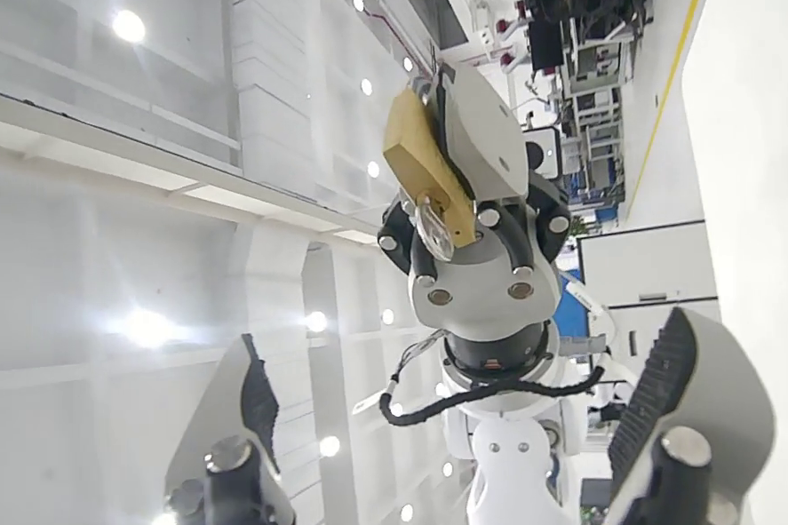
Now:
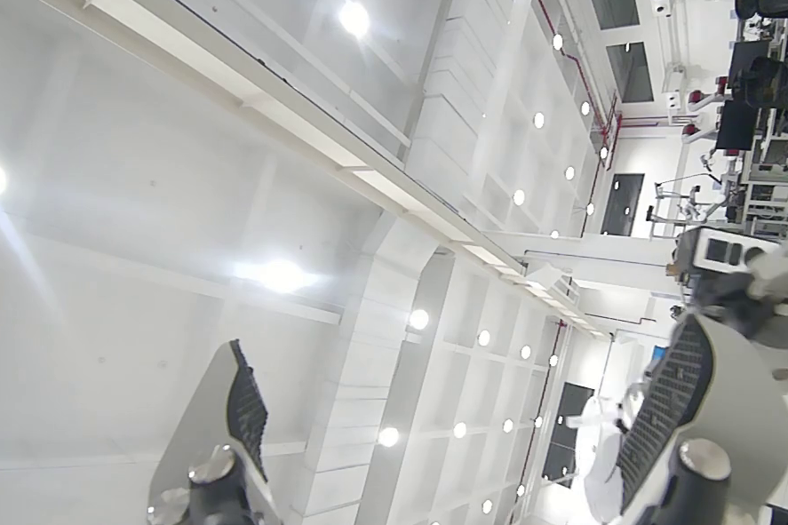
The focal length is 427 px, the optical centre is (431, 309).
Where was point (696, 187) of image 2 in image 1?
[529, 114]
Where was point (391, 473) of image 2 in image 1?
[345, 479]
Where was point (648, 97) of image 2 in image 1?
[462, 38]
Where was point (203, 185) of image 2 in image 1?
[15, 260]
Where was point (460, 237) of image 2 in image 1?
[328, 227]
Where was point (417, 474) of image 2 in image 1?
[372, 469]
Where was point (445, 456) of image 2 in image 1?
[392, 441]
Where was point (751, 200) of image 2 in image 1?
[579, 112]
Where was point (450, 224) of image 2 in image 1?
[313, 216]
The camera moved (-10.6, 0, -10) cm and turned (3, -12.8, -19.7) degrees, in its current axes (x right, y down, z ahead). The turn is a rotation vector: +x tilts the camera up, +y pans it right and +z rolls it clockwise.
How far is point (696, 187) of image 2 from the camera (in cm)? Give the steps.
Same point in image 1: (529, 114)
Lens distortion: small
Corrected for the turn = (529, 114) rotated by (-3, 12.8, 19.7) degrees = (695, 187)
Parallax in x = 695 − 696 = -1 px, too small to triangulate
Estimated depth ≈ 600.7 cm
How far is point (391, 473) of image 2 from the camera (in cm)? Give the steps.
Same point in image 1: (345, 479)
Lens distortion: small
Corrected for the turn = (345, 479) rotated by (-3, 12.8, 19.7) degrees = (384, 476)
Parallax in x = 384 − 391 = -7 px, too small to triangulate
Estimated depth ≈ 499.7 cm
